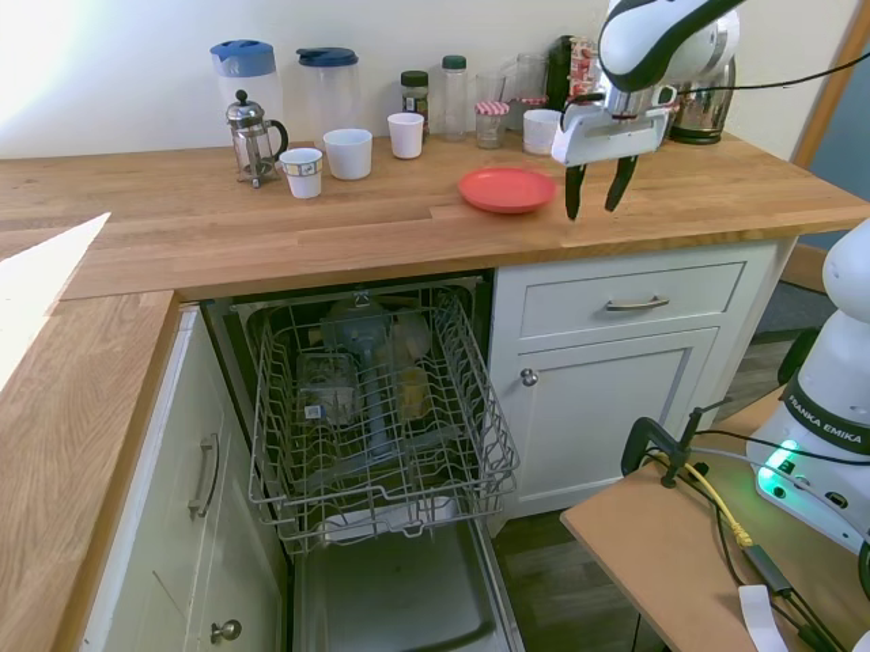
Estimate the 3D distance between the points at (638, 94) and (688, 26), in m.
0.182
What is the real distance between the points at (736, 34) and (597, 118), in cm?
18.3
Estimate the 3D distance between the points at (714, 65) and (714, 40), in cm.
3.7
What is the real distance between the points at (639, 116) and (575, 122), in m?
0.120
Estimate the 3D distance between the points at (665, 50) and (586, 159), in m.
0.218
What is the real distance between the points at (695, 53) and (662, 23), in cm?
7.2
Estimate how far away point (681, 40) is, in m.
0.554
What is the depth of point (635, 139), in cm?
80.1
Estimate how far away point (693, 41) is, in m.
0.589
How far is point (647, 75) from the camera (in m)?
0.591
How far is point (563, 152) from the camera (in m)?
0.753
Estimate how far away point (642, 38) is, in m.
0.572
